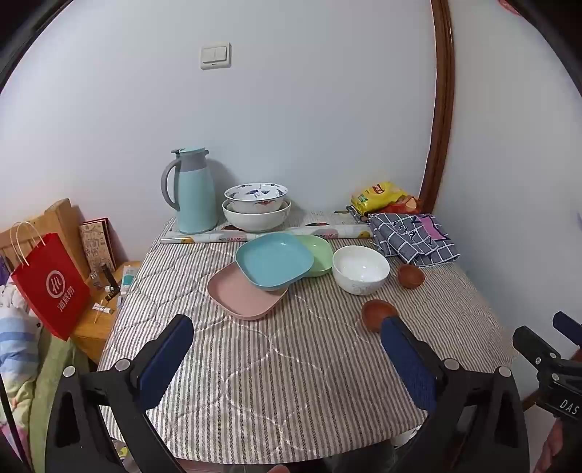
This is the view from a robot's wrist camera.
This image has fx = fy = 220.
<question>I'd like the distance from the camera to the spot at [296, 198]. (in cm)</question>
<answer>74.2 cm</answer>
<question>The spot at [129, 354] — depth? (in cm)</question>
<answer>28.9 cm</answer>
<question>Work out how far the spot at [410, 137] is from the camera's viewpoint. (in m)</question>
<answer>0.654 m</answer>
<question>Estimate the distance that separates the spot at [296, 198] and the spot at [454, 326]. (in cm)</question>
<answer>60.9 cm</answer>
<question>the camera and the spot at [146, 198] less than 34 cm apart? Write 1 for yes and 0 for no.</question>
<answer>0</answer>
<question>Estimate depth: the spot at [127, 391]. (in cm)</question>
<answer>5.1 cm</answer>
